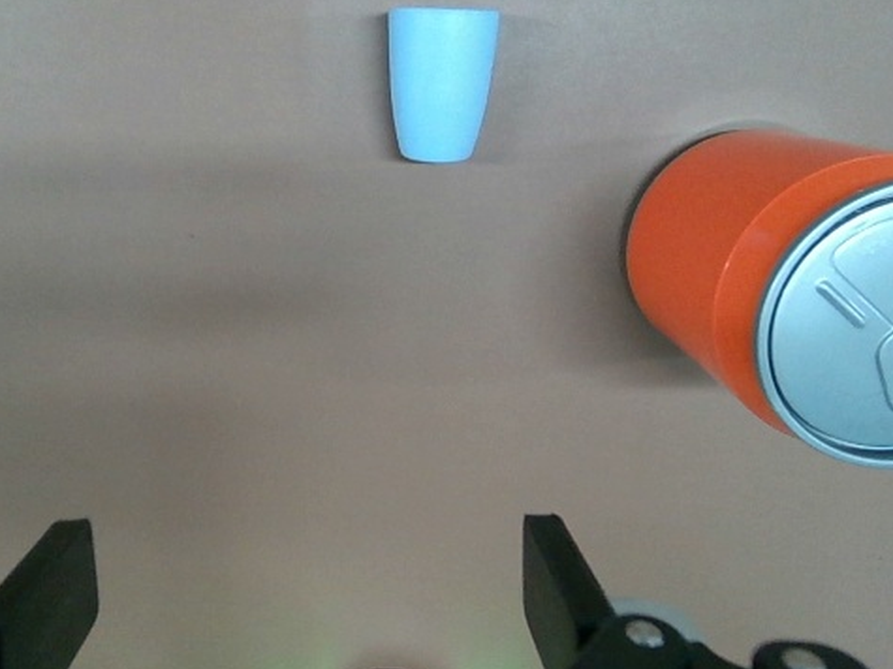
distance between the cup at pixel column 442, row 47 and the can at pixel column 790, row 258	0.246 m.
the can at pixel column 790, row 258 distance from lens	0.379 m.
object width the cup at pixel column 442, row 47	0.069 m.
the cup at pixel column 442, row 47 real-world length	0.106 m.
